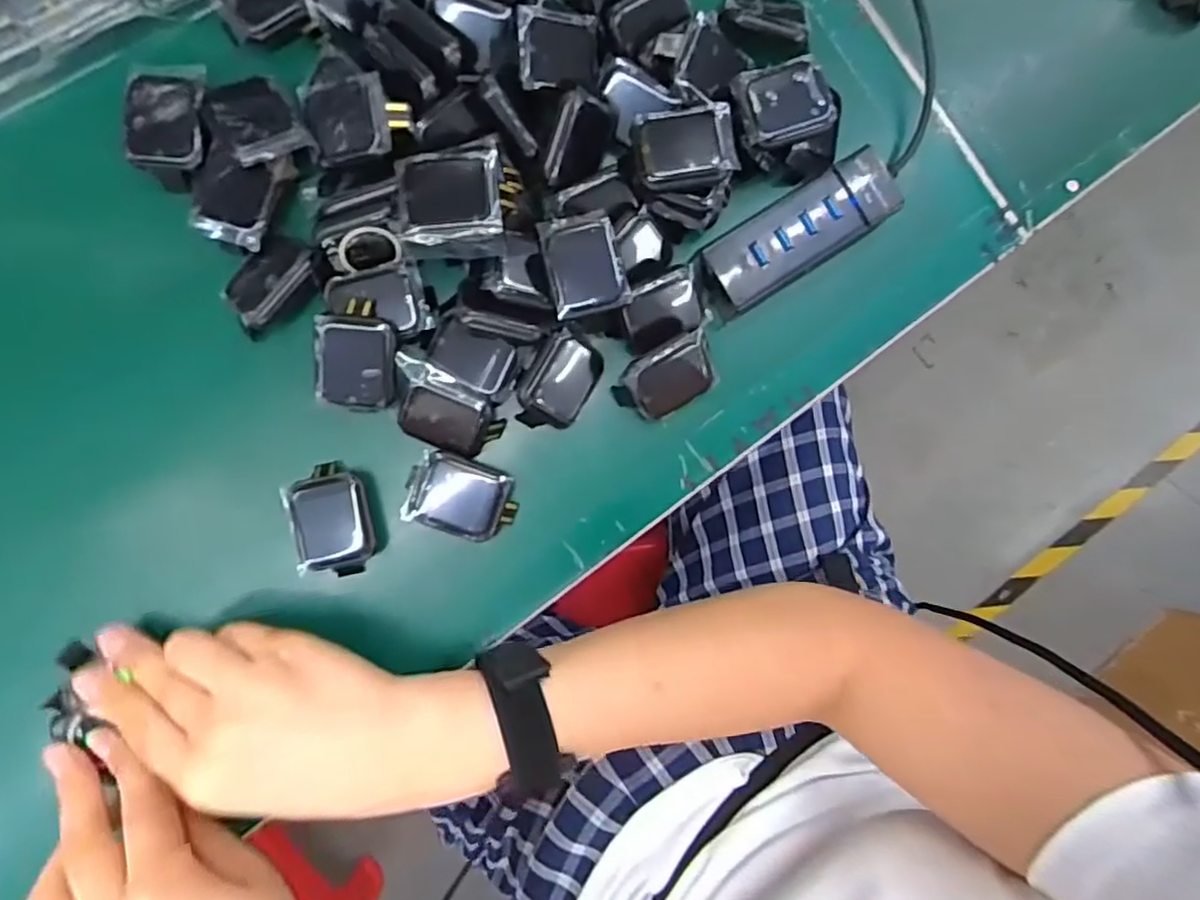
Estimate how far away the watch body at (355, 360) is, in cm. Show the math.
Endpoints: (355, 297), (355, 409)
Physical size ≈ 5.2 cm
Size in the image = 409 − 297 = 112 px
Focal length ≈ 690 px
Depth = focal length × physical size / size in the image = 690 × 5.2 / 112 = 32.0 cm
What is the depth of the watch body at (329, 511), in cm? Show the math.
Endpoints: (317, 465), (343, 575)
Physical size ≈ 5.4 cm
Size in the image = √((343 − 317)² + (575 − 465)²) = 113 px
Depth = focal length × physical size / size in the image = 690 × 5.4 / 113 = 33.0 cm
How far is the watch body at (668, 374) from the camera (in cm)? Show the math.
Endpoints: (615, 400), (708, 351)
Physical size ≈ 5.2 cm
Size in the image = √((708 − 615)² + (400 − 351)²) = 105 px
Depth = focal length × physical size / size in the image = 690 × 5.2 / 105 = 34.2 cm
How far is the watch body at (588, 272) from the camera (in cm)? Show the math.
Endpoints: (570, 217), (596, 313)
Physical size ≈ 4.7 cm
Size in the image = √((596 − 570)² + (313 − 217)²) = 99 px
Depth = focal length × physical size / size in the image = 690 × 4.7 / 99 = 32.8 cm
